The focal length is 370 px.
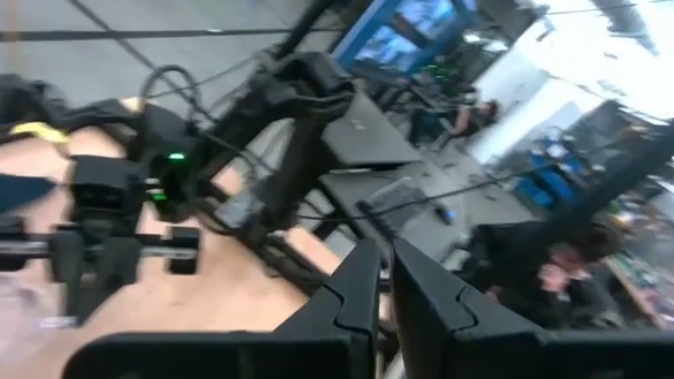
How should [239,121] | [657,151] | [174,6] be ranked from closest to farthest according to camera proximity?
[239,121] < [657,151] < [174,6]

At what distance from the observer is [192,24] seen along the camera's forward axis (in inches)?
143.08

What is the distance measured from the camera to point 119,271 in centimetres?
34.6

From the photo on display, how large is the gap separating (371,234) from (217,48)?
331.3 cm

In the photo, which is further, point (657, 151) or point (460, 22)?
point (460, 22)

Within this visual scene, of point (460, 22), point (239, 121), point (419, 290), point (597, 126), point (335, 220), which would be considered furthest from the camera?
point (597, 126)

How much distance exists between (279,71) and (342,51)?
22.13 inches

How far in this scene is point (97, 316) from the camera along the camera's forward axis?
0.478 metres

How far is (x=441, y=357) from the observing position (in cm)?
6.3

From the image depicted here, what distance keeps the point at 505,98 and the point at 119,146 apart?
4.970 metres

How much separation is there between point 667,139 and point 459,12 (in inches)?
39.22

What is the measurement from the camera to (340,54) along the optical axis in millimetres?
1000

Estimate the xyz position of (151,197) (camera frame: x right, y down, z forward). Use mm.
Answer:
(-221, 10, 452)

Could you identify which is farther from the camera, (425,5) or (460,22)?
(460,22)

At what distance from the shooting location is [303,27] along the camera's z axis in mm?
1102

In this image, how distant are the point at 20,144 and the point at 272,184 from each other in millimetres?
377

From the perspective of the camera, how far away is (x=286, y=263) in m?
0.755

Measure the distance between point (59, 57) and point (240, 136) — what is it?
2.361 m

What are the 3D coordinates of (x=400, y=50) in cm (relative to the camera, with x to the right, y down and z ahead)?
(21.3, -46.6, 124.1)

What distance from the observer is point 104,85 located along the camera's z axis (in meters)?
2.261

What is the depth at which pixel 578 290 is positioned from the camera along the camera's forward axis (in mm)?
1479

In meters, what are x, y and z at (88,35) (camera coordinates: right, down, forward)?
(-1.629, -1.012, 2.494)

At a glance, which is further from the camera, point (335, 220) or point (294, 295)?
point (335, 220)
